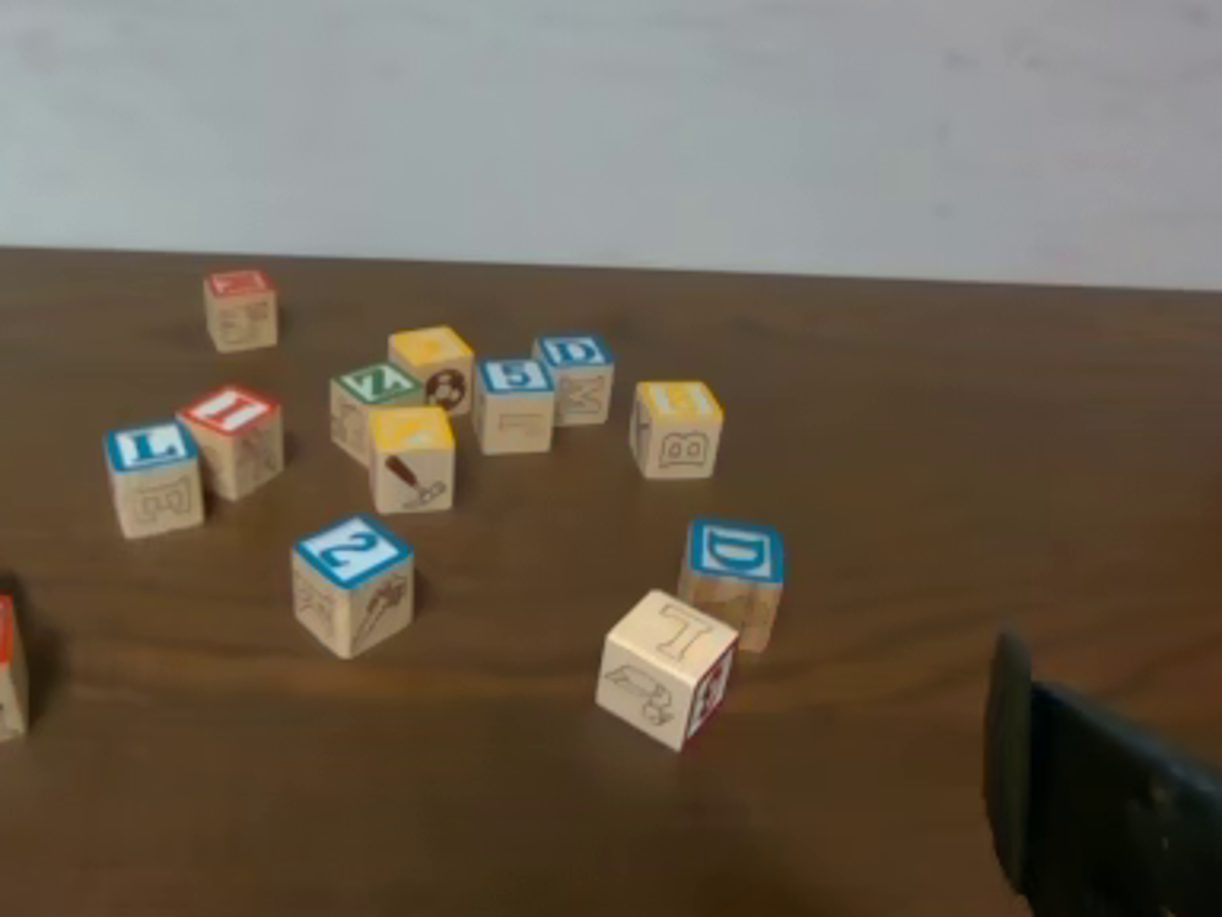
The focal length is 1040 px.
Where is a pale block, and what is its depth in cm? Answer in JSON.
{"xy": [666, 670], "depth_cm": 30.3}
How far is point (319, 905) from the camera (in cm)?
26.5
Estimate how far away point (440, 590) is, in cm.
37.0
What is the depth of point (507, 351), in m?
0.529
